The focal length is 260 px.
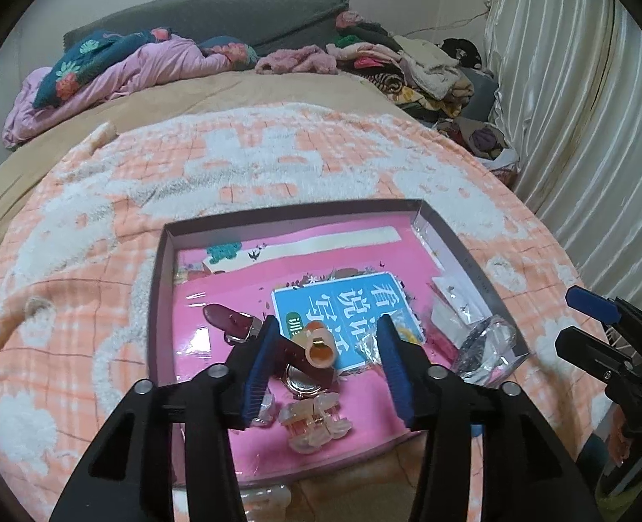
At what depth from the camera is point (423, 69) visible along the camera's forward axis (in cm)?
118.0

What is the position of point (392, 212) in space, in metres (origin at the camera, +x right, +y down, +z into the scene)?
(0.087, -0.059, 0.306)

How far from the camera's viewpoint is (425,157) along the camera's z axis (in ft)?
1.642

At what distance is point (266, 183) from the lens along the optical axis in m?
0.345

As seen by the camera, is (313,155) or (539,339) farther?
(313,155)

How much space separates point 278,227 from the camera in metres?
0.270

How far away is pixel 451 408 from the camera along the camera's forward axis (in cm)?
5.8

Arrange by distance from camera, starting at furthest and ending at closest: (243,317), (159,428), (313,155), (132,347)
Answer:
(313,155) → (132,347) → (243,317) → (159,428)

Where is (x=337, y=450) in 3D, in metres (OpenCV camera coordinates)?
(0.011, 0.134, 0.148)

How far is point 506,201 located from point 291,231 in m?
0.451

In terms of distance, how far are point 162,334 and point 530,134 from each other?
6.236ft

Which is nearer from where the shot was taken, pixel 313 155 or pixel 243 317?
pixel 243 317

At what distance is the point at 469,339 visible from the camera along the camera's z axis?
0.184 m

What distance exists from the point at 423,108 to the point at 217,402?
1754 millimetres

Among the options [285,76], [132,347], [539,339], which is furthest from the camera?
[285,76]

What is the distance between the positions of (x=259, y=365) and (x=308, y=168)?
0.355 m

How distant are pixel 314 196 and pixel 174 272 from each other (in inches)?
7.88

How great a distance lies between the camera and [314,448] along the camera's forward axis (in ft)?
0.445

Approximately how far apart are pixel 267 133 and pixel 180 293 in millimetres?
379

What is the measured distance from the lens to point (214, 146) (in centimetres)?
40.7

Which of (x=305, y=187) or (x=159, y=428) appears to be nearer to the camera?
(x=159, y=428)

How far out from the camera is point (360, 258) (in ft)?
0.891

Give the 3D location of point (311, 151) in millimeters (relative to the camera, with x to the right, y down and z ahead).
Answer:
(-17, -195, 433)
